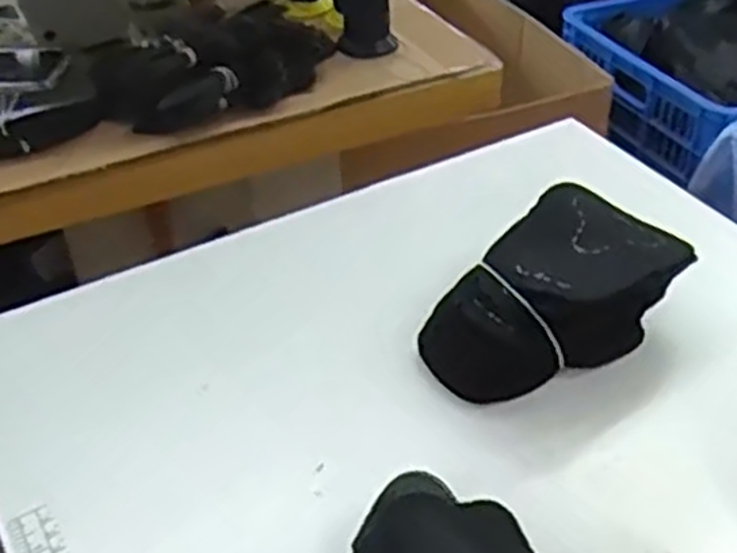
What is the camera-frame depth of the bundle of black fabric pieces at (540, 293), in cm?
55.8
